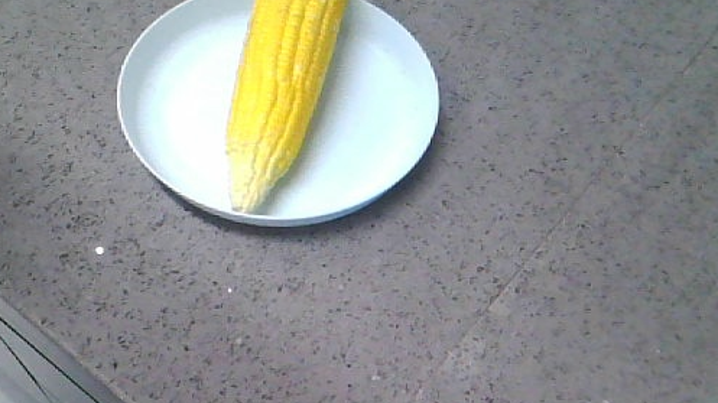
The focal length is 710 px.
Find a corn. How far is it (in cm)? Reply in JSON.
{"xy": [299, 7], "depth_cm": 39.0}
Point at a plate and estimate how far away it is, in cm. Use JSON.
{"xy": [376, 117], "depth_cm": 42.2}
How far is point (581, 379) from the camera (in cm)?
35.3
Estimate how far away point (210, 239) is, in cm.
38.3
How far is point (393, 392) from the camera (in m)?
0.345
